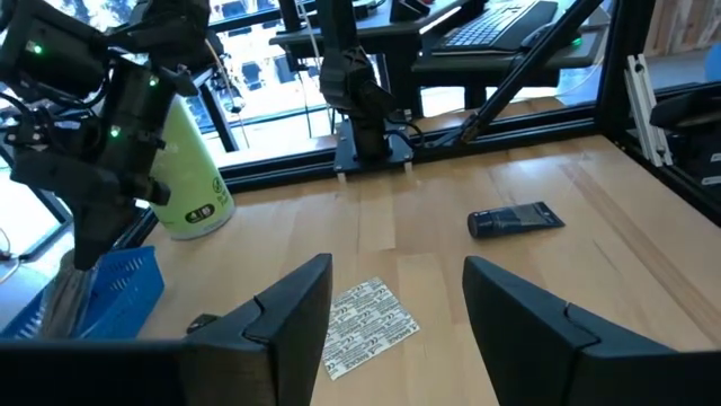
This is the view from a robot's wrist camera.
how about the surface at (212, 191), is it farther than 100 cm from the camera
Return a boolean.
False
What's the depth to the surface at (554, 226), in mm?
407 mm.
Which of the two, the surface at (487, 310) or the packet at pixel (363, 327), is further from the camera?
The packet at pixel (363, 327).
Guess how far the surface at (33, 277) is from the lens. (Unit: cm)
204.7 cm.
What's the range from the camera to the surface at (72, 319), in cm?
39.6 cm.
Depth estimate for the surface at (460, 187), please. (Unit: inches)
20.0 in.
